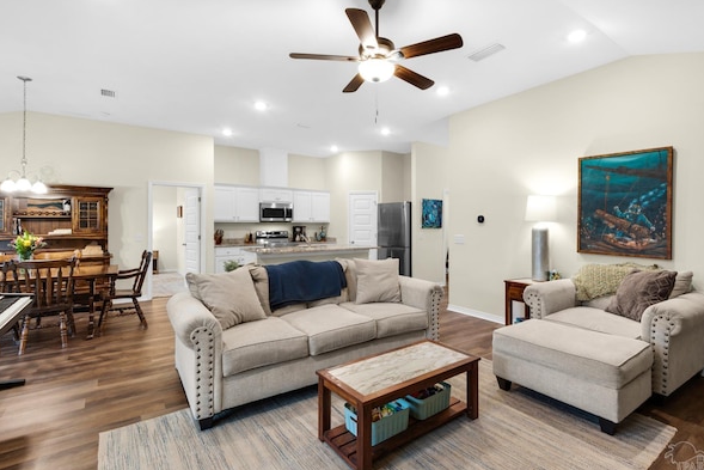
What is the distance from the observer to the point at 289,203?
788 cm

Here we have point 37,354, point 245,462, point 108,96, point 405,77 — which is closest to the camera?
point 245,462

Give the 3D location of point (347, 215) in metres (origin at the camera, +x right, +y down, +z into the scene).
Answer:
(-0.10, -0.42, 7.99)

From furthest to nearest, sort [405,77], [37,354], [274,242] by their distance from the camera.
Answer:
[274,242] → [37,354] → [405,77]

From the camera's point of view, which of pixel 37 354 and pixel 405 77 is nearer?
pixel 405 77

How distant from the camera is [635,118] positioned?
11.1 feet

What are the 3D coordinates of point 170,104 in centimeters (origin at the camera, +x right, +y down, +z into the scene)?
(-242, -174, 485)

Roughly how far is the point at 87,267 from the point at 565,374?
5362 mm

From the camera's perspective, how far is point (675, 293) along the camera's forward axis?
9.56 feet

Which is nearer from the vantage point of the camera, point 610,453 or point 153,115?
point 610,453

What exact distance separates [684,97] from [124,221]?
23.5 feet

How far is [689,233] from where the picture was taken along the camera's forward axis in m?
3.06

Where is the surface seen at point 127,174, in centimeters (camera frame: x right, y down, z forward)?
(-360, -98, 585)

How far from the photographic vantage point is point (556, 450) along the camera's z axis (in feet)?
6.66

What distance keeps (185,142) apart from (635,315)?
6.61 meters

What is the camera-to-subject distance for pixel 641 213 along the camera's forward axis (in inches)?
130

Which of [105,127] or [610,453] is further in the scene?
[105,127]

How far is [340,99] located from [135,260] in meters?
4.21

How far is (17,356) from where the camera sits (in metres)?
3.49

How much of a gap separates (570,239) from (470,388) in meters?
2.42

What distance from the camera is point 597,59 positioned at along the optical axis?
3435 millimetres

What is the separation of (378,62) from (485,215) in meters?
2.93

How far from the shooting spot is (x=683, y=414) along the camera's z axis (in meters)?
2.40
